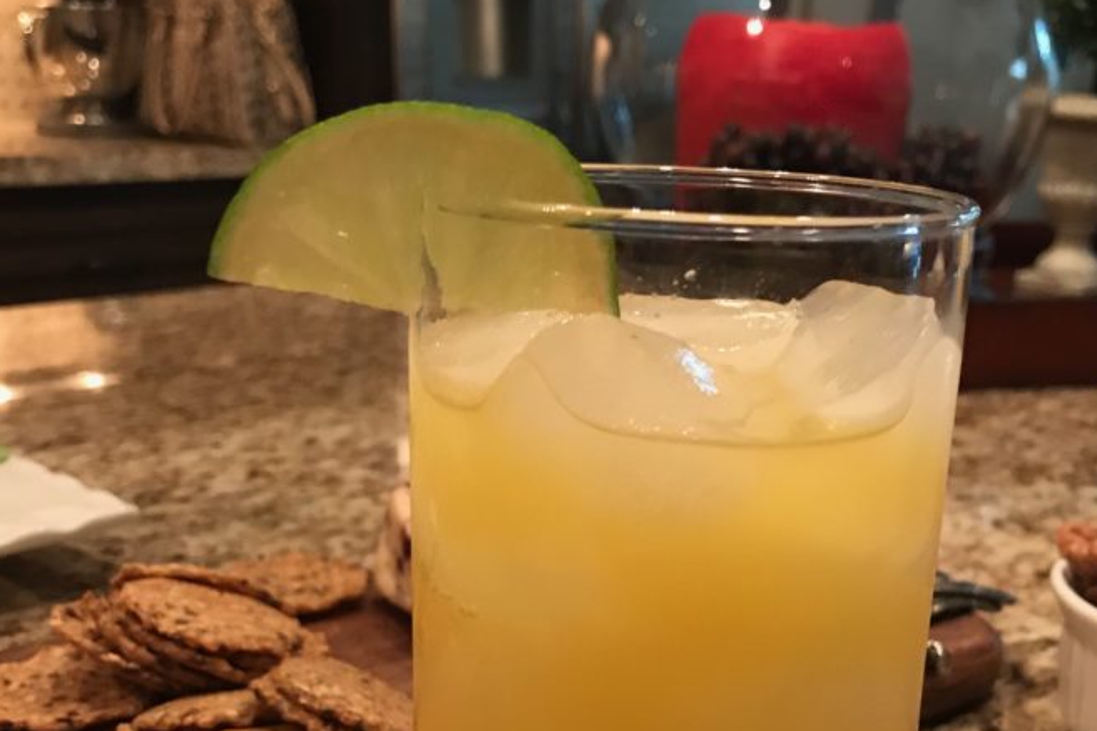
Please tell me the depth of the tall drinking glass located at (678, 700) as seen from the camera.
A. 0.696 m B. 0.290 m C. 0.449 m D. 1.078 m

B.

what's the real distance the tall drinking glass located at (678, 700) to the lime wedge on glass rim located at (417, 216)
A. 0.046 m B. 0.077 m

B.

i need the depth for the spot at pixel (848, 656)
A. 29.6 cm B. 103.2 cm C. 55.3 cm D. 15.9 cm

A.

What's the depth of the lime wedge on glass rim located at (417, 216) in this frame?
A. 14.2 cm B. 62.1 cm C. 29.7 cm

C.

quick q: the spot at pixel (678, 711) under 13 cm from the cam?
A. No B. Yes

A.

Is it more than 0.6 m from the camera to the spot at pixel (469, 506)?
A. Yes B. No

B.

